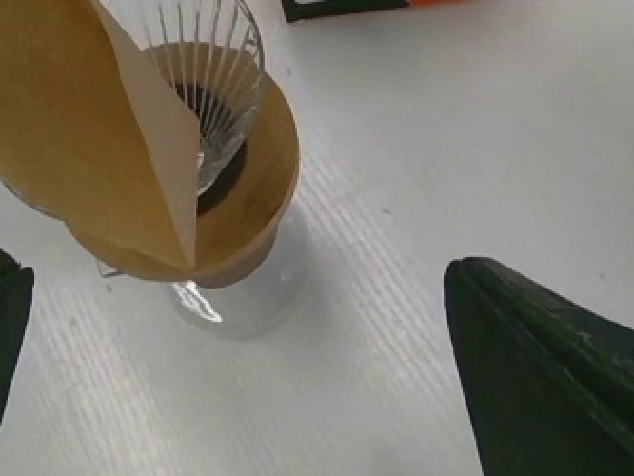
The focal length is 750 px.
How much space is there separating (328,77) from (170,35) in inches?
7.88

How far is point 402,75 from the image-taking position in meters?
0.45

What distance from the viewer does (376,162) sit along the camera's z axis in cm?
43.5

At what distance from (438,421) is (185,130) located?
0.801ft

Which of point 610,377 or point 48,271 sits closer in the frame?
point 610,377

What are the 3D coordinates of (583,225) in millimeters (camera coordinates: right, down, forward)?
(142, -8, 415)

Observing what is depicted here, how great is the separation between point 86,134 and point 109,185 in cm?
1.4

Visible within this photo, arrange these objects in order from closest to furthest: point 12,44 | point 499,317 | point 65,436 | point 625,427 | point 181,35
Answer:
point 625,427
point 499,317
point 12,44
point 181,35
point 65,436

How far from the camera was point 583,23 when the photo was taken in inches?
17.67

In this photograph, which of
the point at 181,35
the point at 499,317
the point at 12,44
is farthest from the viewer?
the point at 181,35

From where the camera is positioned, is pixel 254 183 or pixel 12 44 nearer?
pixel 12 44

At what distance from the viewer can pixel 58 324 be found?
0.42 meters

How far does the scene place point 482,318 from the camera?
0.13m

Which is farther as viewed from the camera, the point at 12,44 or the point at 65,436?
the point at 65,436

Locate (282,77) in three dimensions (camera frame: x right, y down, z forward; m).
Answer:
(-0.021, -0.100, 0.456)

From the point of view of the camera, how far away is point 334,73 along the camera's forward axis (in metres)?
0.45

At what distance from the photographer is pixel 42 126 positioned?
18.6cm

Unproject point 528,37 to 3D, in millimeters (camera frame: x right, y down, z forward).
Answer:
(126, -120, 449)

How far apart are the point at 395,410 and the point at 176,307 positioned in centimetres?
13.0

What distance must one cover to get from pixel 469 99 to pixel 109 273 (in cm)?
23.2

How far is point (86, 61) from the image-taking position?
18.3 centimetres

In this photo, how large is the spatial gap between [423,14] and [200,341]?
0.785 ft

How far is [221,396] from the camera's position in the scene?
405 millimetres
